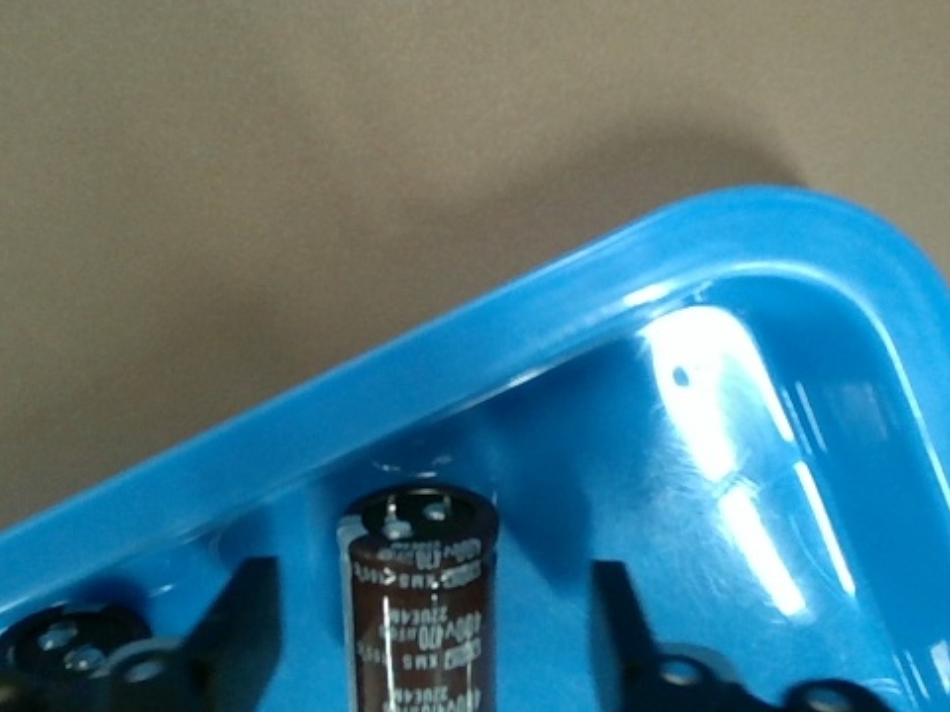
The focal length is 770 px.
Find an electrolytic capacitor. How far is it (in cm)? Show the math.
Pixel: (422, 651)
Edge pixels: (349, 627), (493, 627)
Span in pixels = 493 - 349 = 144 px
Physical span ≈ 2.5 cm
Distance from the camera = focal length × physical span / span in pixels = 770 × 2.5 / 144 = 13.4 cm
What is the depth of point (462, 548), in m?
0.129
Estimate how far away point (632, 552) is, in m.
0.161
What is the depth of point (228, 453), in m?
0.124
